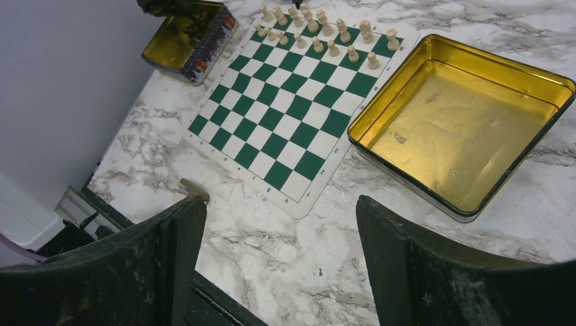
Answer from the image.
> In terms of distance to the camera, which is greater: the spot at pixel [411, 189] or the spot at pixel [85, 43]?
The spot at pixel [85, 43].
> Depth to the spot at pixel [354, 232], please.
Approximately 0.378 m.
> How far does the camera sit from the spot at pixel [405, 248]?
Approximately 0.085 m.
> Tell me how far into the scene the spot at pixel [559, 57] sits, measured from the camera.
Approximately 0.345 m.
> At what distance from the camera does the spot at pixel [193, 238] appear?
Approximately 0.131 m.
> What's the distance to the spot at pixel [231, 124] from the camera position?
Approximately 0.538 m.
